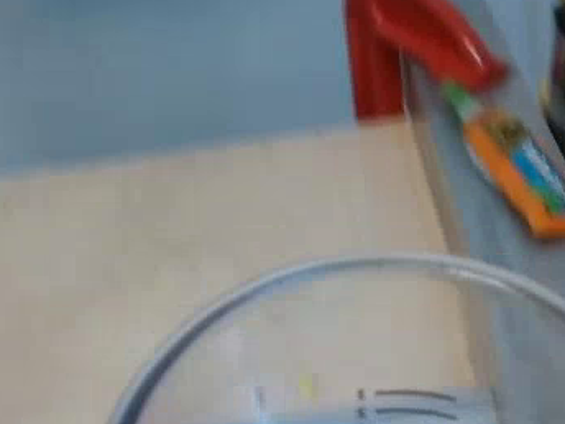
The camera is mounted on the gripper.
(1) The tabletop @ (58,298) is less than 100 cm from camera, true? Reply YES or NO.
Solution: YES.
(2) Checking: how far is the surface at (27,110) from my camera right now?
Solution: 114.6 cm.
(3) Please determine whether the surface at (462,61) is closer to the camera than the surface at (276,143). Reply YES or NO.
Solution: YES.
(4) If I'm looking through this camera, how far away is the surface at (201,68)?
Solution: 110.9 cm.
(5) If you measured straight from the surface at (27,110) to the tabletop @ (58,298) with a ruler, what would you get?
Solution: 71.4 cm.
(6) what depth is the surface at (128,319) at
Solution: 44.8 cm.
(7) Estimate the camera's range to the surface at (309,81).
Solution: 111.5 cm.
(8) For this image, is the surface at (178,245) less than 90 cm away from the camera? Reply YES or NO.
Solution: YES.
